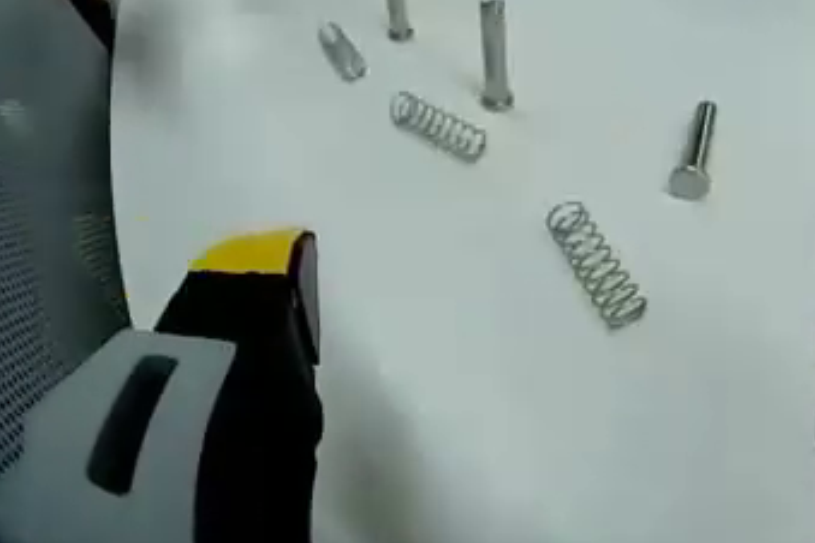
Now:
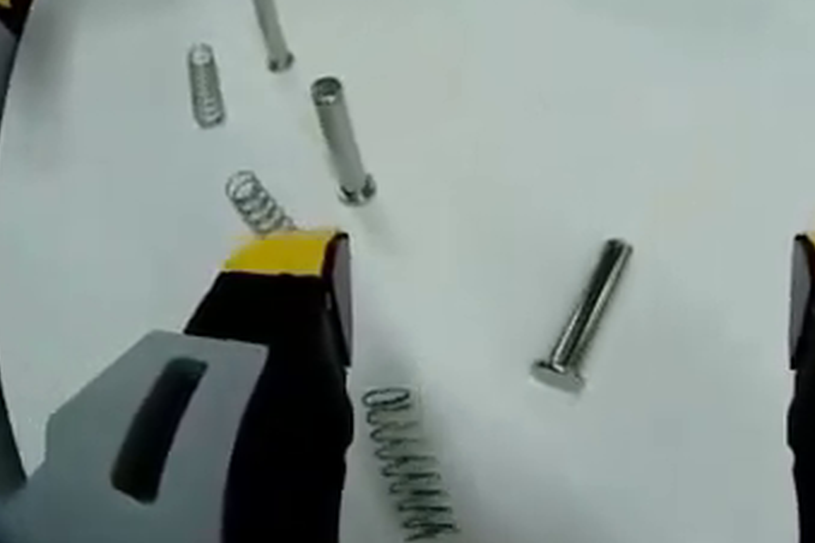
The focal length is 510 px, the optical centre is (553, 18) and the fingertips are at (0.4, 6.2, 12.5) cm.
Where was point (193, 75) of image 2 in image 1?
[328, 46]
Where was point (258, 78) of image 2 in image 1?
[385, 45]
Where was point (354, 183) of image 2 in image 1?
[496, 94]
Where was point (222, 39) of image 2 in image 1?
[342, 22]
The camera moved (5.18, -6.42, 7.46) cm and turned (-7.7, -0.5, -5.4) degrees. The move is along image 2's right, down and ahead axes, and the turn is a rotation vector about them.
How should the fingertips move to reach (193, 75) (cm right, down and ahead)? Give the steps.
Same point in image 1: (328, 46)
Lens distortion: too large to triangulate
Estimated depth ≈ 22.2 cm
Right of the camera ≈ -19.3 cm
Down from the camera ≈ 3.1 cm
Offset = (right, down, depth) - fingertips = (-19.3, 3.1, 22.2) - (0.4, 6.2, 12.5) = (-19.7, -3.1, 9.7) cm
Between the fingers? no
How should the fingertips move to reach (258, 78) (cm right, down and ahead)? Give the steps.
Same point in image 1: (385, 45)
Lens distortion: too large to triangulate
Estimated depth ≈ 23.3 cm
Right of the camera ≈ -15.4 cm
Down from the camera ≈ 3.1 cm
Offset = (right, down, depth) - fingertips = (-15.4, 3.1, 23.3) - (0.4, 6.2, 12.5) = (-15.8, -3.1, 10.8) cm
Between the fingers? no
